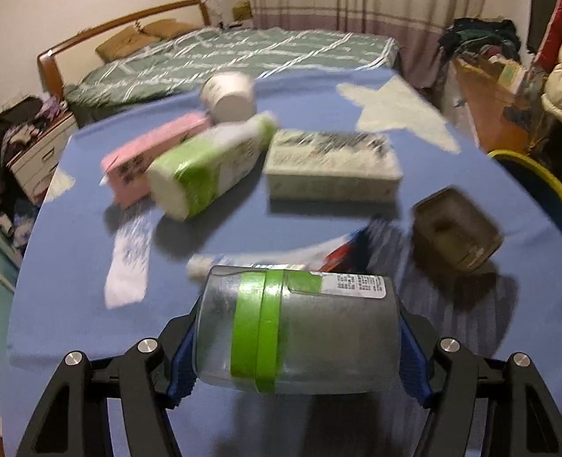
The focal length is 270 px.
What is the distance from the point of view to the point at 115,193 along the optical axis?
0.241 m

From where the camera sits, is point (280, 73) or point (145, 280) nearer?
point (145, 280)

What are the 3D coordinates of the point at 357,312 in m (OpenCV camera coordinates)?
(0.026, 0.030, 0.090)

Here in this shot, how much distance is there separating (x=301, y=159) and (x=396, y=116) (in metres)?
0.221

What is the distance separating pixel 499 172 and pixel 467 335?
9.69 inches

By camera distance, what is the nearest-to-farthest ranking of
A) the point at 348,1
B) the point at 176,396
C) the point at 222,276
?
the point at 176,396 < the point at 222,276 < the point at 348,1

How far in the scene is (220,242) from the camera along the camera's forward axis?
220 mm

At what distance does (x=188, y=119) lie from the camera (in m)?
0.269

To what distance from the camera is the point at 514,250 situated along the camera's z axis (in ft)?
0.621

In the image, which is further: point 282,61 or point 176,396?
point 282,61

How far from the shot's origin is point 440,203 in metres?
0.202

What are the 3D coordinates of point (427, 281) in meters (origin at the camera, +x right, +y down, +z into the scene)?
(0.110, 0.041, 0.182)

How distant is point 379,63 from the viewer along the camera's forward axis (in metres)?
1.189

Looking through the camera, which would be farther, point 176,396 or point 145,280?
point 145,280

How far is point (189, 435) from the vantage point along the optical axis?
0.401 feet

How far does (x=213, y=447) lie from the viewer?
0.118m

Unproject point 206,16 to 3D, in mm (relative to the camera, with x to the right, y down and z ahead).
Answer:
(-889, -2417, 2345)

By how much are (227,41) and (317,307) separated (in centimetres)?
224.6

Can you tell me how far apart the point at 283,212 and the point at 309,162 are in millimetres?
49

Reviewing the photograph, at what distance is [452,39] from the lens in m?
1.514

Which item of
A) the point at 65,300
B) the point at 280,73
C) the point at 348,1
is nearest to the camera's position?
the point at 65,300

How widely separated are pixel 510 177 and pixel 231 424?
402mm

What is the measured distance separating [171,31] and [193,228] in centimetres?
261.3
